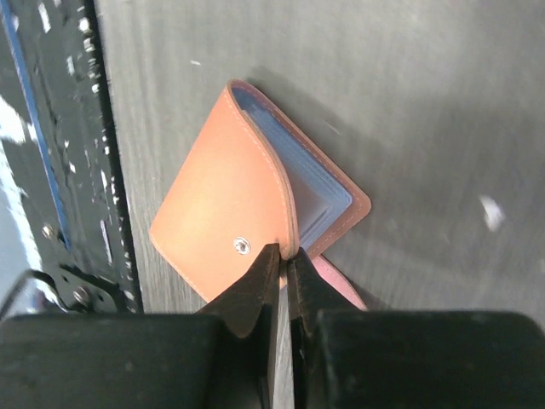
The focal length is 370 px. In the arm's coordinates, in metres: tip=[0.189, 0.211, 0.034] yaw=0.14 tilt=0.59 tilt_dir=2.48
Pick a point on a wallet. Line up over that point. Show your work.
Wallet: at (260, 192)
Where the gripper would land: (308, 223)
Error right in the picture ~ -0.011 m
Error up in the picture ~ 0.025 m
Picture right, in the arm's axes = (cos(yaw), sin(yaw)) = (cos(0.14), sin(0.14)) = (0.990, 0.140)
Picture up, in the arm's axes = (-sin(yaw), cos(yaw)) = (-0.140, 0.990)
Move = error right * picture right + error up * picture up = -0.011 * (0.990, 0.140) + 0.025 * (-0.140, 0.990) = (-0.014, 0.023) m
Goal = tip + move = (0.189, 0.211) + (-0.014, 0.023) = (0.175, 0.234) m
Length of the move = sqrt((-0.014)**2 + 0.023**2) = 0.027 m
Lined up already (within 0.02 m)? 0.027 >= 0.02, so no
